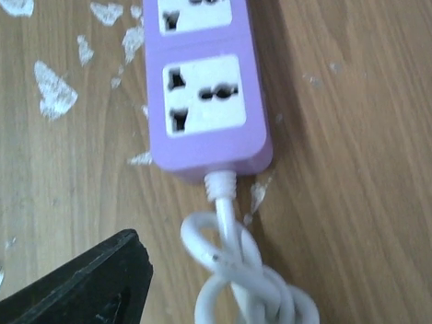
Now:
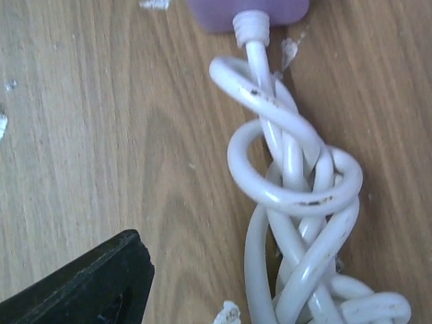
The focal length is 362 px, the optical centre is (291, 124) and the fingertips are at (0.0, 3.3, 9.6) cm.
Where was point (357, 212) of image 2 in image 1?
out of view
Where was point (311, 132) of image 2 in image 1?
[274, 283]
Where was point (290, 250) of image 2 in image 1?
out of view
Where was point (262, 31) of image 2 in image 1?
[229, 188]
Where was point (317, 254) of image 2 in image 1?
out of view
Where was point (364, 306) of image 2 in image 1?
out of view
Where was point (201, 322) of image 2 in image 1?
out of view
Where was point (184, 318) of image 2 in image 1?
out of view
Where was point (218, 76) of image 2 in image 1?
[186, 239]
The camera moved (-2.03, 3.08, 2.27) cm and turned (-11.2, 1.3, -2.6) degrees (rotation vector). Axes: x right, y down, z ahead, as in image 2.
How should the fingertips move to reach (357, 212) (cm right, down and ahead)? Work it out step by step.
Same point in image 1: out of view, so can't triangulate
Depth by eye ~ 11.8 cm
Right of the camera = (x - centre x) * depth / focal length = (357 - 291) * 11.8 / 362 = 2.2 cm
Down from the camera = (y - centre y) * depth / focal length = (212 - 124) * 11.8 / 362 = 2.9 cm
Offset = (right, down, depth) - fingertips = (2.2, 2.9, 11.8) - (0.0, 3.3, 9.6) = (2.2, -0.4, 2.2) cm
If I closed now, would that point be between the fingertips? no
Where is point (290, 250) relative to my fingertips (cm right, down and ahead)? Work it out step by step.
Same point in image 1: out of view, so can't triangulate
Depth by eye ~ 11.5 cm
Right of the camera = (x - centre x) * depth / focal length = (290 - 291) * 11.5 / 362 = 0.0 cm
Down from the camera = (y - centre y) * depth / focal length = (250 - 124) * 11.5 / 362 = 4.0 cm
Offset = (right, down, depth) - fingertips = (0.0, 4.0, 11.5) - (0.0, 3.3, 9.6) = (0.0, 0.7, 1.9) cm
If I closed now, would that point be between the fingertips? maybe
